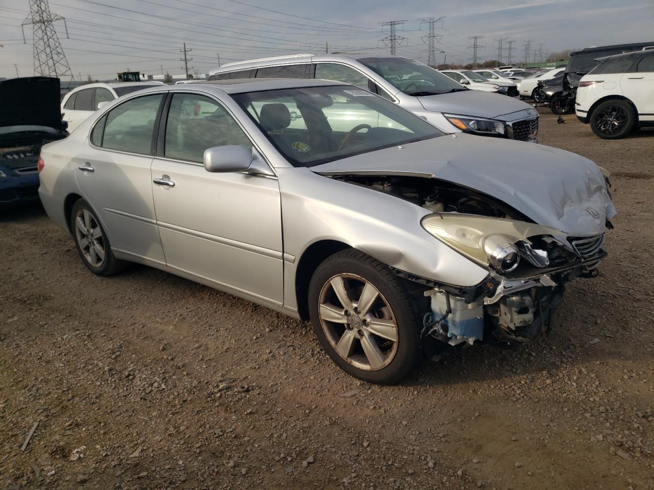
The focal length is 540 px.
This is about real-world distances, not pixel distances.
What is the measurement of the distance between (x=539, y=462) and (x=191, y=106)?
10.3 feet

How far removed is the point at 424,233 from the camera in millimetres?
2664

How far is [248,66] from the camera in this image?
8625 mm

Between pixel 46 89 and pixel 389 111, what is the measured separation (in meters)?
5.68

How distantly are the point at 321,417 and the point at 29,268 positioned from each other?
3.91m

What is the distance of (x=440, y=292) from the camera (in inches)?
105

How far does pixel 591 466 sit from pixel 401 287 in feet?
3.76

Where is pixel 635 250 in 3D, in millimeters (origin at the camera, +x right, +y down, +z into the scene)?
(2754, 48, 4801)

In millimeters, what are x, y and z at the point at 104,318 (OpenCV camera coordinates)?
(-1707, 568, 4141)

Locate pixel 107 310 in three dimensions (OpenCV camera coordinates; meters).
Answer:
(-1.75, 0.52, 4.29)

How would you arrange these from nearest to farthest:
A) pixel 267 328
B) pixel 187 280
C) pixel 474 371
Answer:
pixel 474 371
pixel 267 328
pixel 187 280

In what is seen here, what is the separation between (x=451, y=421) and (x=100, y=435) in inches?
70.5

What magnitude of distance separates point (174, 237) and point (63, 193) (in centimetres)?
170

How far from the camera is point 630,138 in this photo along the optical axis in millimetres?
11836

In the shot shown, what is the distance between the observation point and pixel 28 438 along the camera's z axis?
2.75 meters

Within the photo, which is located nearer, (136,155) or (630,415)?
(630,415)

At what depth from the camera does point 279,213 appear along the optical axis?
321 centimetres

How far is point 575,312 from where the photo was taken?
12.3 feet

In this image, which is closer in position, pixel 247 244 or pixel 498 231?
pixel 498 231

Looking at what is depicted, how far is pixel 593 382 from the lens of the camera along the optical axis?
9.68 feet

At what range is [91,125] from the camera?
188 inches

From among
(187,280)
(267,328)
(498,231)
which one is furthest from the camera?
(187,280)

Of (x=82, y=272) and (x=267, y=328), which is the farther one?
(x=82, y=272)
